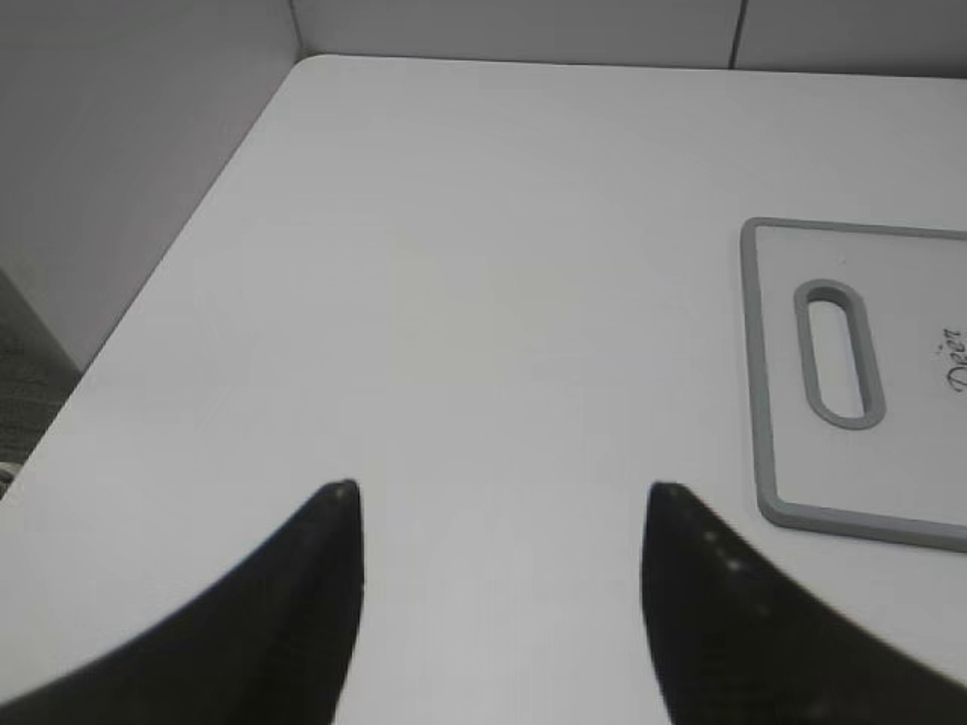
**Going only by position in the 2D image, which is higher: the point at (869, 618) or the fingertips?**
The fingertips.

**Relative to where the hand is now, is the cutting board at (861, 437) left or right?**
Right.

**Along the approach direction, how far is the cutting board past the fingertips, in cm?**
Around 24.7 cm.

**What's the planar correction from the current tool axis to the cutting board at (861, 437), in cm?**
Right by 19.1 cm, down by 11.2 cm.

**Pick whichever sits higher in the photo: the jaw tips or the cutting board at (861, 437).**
The cutting board at (861, 437).

